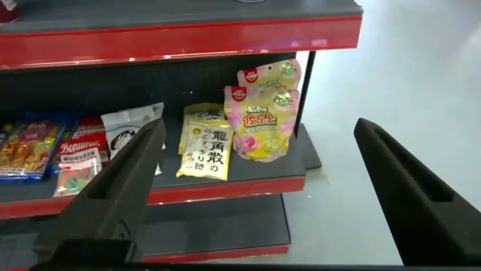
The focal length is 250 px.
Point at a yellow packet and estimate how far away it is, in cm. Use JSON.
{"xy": [206, 156], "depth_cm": 64.9}
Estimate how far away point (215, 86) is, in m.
0.754
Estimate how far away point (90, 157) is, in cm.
63.8
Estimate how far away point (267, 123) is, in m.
0.587
